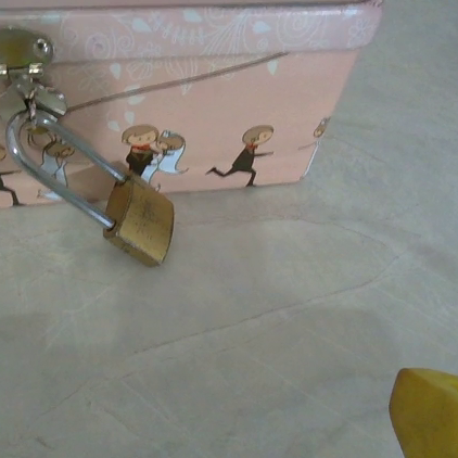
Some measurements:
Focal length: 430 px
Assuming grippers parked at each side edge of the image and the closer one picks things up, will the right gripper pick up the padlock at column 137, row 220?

no

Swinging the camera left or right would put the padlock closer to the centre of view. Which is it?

left

